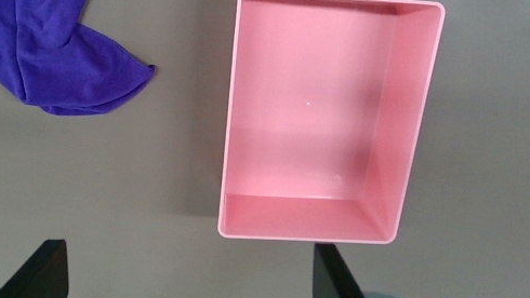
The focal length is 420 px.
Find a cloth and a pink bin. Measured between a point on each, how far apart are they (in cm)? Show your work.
Cloth: pixel (18, 27), depth ≈ 54.7 cm
Pink bin: pixel (331, 69), depth ≈ 58.9 cm
Offset in the image plane ≈ 42.4 cm
Depth offset = 58.9 - 54.7 = 4.2 cm
Distance = √(offset in the image plane² + depth offset²) = √(42.4² + 4.2²) = 42.6 cm
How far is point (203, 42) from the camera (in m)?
0.572
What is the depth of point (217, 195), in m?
0.638
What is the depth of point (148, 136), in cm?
60.7
